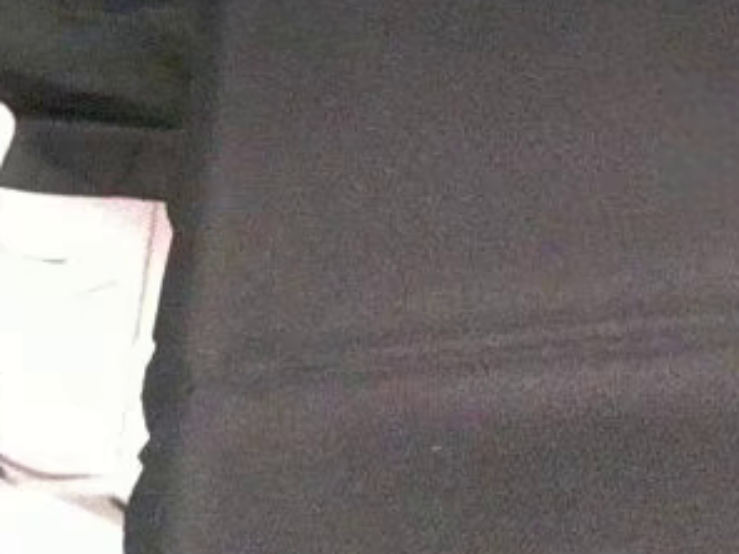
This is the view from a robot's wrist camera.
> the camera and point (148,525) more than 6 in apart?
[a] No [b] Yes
b
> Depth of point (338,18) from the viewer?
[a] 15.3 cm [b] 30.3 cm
b
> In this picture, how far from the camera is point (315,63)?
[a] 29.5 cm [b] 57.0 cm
a
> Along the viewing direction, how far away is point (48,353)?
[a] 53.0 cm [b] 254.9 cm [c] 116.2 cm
c
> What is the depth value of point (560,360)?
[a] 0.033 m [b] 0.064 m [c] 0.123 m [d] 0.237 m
d
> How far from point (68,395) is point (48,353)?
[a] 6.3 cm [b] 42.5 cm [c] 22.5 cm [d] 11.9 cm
a
